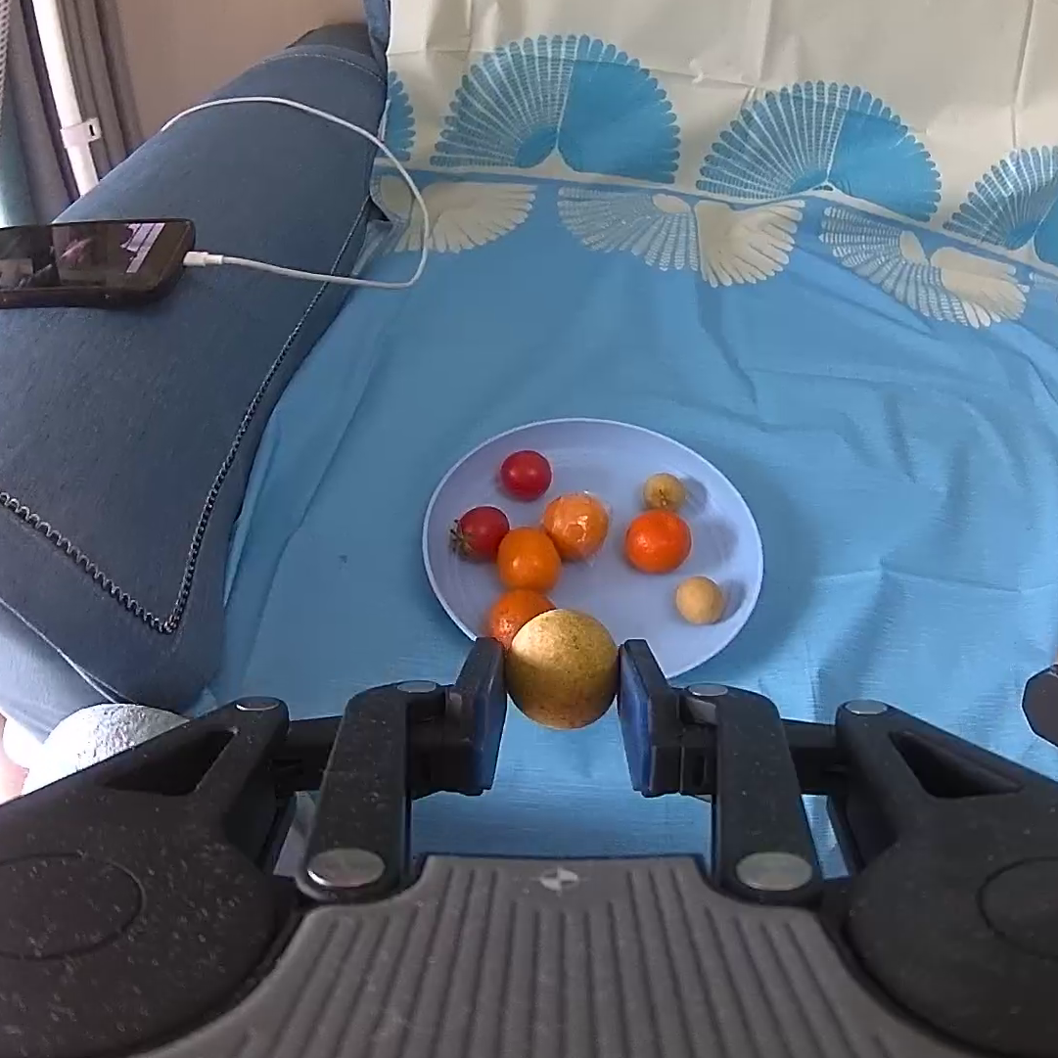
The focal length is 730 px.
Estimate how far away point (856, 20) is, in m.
0.620
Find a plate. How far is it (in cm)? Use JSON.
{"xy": [593, 455], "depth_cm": 48.2}
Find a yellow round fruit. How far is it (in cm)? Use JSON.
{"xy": [561, 667], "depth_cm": 13.5}
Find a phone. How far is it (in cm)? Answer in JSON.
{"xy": [38, 265], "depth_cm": 32.6}
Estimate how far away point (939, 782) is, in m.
0.074
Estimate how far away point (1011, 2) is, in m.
0.576
